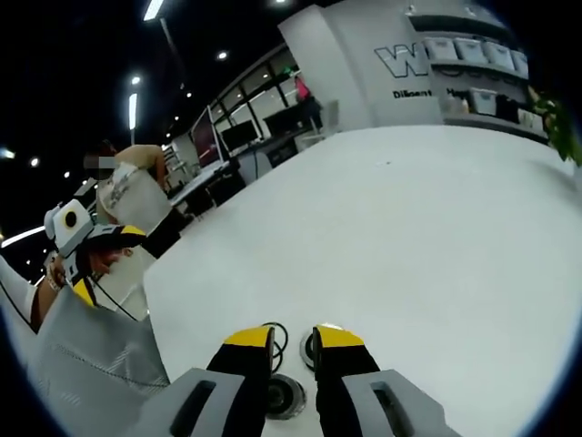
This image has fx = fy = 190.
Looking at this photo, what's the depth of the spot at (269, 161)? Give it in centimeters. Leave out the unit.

206.3

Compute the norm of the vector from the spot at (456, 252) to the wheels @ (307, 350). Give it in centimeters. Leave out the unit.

19.5

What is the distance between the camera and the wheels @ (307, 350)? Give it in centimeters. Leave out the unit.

13.7

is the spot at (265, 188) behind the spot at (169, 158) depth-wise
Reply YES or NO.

NO

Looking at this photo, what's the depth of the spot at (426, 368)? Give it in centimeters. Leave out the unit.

9.6

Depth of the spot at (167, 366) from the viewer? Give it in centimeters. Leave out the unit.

17.0

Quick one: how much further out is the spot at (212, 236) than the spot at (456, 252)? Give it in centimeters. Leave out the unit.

27.9

